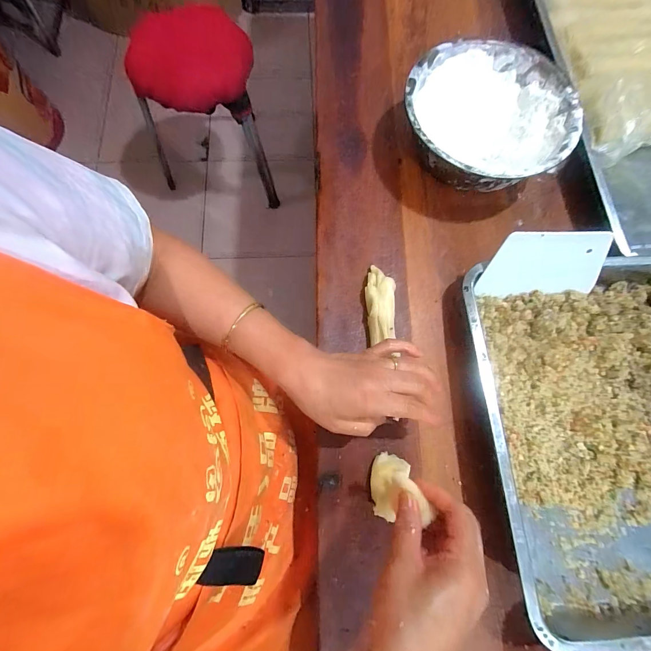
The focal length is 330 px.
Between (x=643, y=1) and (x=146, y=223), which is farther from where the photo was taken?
(x=643, y=1)

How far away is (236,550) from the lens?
0.311 metres

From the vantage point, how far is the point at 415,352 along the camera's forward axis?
1.180 feet

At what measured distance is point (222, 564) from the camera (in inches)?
11.92

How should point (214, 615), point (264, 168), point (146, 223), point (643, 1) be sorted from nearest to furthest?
point (146, 223) < point (214, 615) < point (643, 1) < point (264, 168)

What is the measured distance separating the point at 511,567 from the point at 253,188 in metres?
1.286

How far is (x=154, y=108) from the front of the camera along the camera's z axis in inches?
48.93

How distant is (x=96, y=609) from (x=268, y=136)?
1.491m

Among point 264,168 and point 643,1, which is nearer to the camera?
point 643,1

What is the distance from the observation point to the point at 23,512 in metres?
0.125

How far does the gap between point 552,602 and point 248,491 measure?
0.328 metres

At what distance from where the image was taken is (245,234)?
1253 millimetres

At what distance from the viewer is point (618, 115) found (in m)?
0.440

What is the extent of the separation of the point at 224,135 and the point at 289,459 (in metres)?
1.254

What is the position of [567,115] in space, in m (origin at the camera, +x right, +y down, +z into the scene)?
(0.319, -0.276, 0.438)

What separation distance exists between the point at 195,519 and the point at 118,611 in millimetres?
65

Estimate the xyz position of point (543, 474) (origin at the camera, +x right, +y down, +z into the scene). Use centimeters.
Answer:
(23.8, 16.3, 36.3)

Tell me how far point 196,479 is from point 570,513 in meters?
0.395

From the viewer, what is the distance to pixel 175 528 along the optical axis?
19.9 cm

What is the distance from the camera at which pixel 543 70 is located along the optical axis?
45.7cm

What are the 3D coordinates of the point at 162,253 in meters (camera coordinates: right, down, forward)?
(-0.160, -0.071, 0.327)

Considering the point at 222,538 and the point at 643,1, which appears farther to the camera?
the point at 643,1

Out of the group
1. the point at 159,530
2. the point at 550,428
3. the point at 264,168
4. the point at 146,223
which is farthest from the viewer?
the point at 264,168
